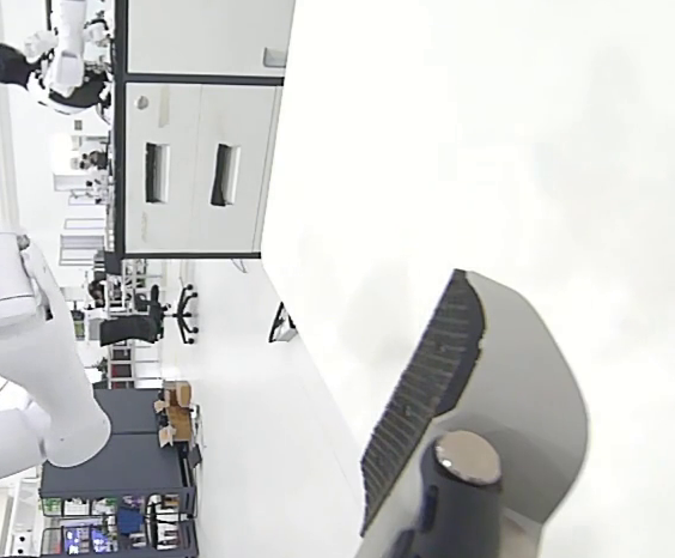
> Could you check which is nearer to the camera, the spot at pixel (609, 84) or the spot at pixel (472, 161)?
That's the spot at pixel (609, 84).
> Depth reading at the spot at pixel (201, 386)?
The camera is 4.703 m from the spot at pixel (201, 386).
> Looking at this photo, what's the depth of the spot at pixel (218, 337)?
It's 4.328 m away.
